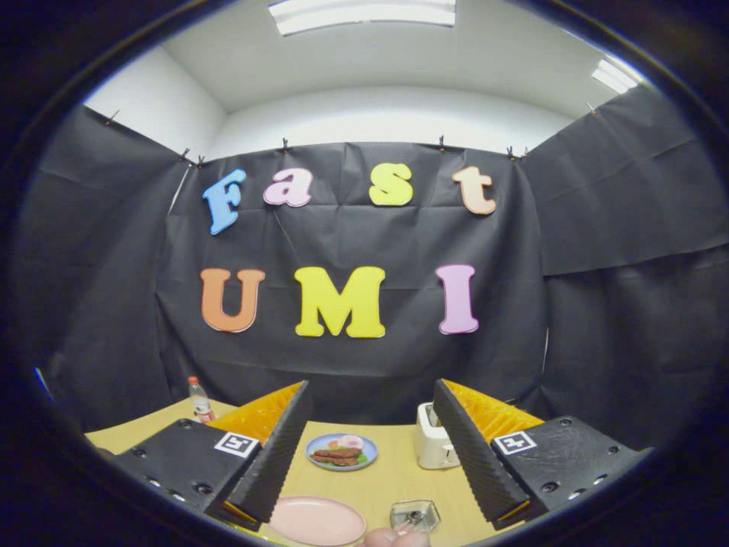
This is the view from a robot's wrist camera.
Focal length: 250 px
(1) Need to know the nearer one: the bottle seen at column 200, row 401 or the white toaster seen at column 436, row 446. Format: JSON
Solution: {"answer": "white toaster"}
(2) Need to know the nearer one: point column 411, row 336 or point column 323, row 198. Format: JSON
Solution: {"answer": "point column 411, row 336"}
(3) Need to know the nearer one: point column 453, row 155 or point column 498, row 355. Format: JSON
Solution: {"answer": "point column 498, row 355"}
(4) Say whether point column 285, row 290 is located less than 400 mm from the camera that shot this. Format: JSON
Solution: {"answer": false}
(5) Along the viewing direction, how far away is point column 530, row 189 (millimetres)? Format: JSON
Solution: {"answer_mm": 933}
(6) Work out how far point column 298, row 229 is from the camera's viewpoint. Report lengths in millimetres. Format: JSON
Solution: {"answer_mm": 971}
(7) Give an estimate of the distance between the white toaster seen at column 436, row 446 and point column 323, row 198. Report lengths in millimetres. Format: JSON
Solution: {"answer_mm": 1056}
